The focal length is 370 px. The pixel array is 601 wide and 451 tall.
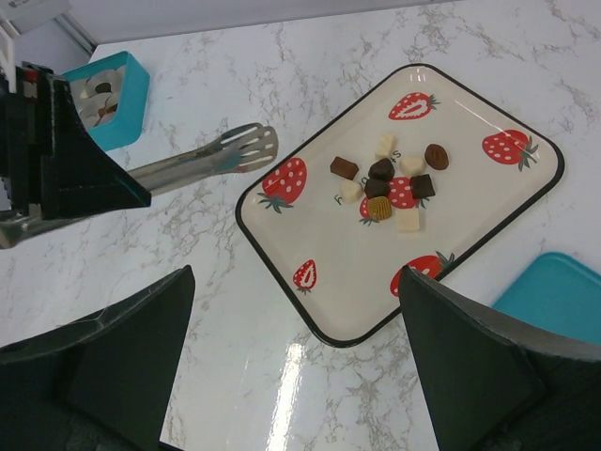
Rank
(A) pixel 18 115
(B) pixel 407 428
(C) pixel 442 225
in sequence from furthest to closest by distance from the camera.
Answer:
(C) pixel 442 225 > (B) pixel 407 428 > (A) pixel 18 115

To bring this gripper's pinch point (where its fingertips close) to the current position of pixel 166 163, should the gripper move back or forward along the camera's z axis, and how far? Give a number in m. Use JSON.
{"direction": "forward", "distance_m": 0.190}

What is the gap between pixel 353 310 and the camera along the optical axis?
0.428m

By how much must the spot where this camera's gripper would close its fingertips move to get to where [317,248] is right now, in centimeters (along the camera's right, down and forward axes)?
(2.6, 0.8, 32.4)

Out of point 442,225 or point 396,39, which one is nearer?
point 442,225

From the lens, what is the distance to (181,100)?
2.236ft

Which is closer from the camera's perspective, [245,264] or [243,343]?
[243,343]

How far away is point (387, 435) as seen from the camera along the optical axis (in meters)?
0.371

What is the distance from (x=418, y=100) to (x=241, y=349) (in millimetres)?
413

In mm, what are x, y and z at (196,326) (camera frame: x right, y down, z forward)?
(-136, 133, 487)

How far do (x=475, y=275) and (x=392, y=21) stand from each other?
0.439 m

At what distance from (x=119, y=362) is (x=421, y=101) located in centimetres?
52.0

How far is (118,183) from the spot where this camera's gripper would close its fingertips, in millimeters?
220

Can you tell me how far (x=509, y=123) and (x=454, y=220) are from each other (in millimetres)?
144

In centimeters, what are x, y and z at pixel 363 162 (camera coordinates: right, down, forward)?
(8.9, -8.8, 50.4)

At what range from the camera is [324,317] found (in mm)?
435

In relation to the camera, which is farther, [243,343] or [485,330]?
[243,343]

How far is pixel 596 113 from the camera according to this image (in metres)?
0.435

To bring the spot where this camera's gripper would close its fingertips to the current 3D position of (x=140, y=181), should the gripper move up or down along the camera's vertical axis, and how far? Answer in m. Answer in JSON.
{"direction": "up", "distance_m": 0.061}

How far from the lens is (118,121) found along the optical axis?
635mm

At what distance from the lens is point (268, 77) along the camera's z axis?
2.079 feet

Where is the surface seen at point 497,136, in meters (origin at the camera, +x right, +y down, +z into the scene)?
(0.249, -0.113, 0.457)

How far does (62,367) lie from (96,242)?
610mm

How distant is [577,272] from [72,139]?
473mm

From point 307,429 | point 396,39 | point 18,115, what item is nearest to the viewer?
point 18,115

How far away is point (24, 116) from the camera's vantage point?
0.240 metres

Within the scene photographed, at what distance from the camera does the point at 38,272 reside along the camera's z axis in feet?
2.030
